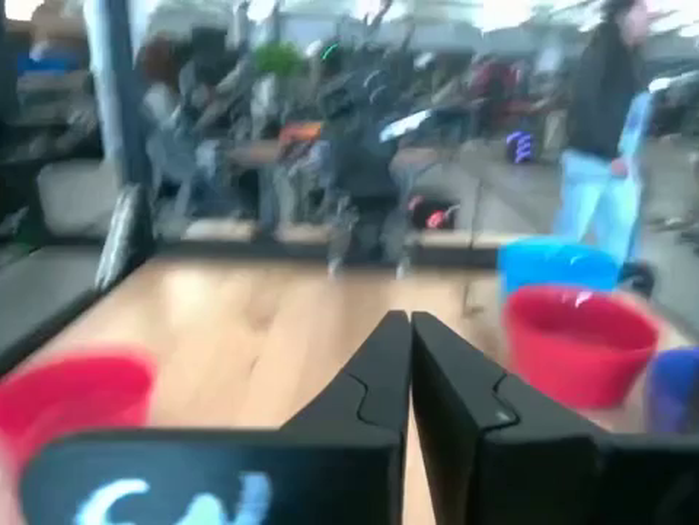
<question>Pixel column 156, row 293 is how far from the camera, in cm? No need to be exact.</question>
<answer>63 centimetres</answer>
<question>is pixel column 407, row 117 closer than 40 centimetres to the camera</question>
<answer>no</answer>
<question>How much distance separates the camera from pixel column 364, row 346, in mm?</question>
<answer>85 millimetres</answer>
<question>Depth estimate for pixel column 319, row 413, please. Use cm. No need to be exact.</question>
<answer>6 centimetres</answer>
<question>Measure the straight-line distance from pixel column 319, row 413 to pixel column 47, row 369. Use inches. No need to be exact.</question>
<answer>16 inches</answer>
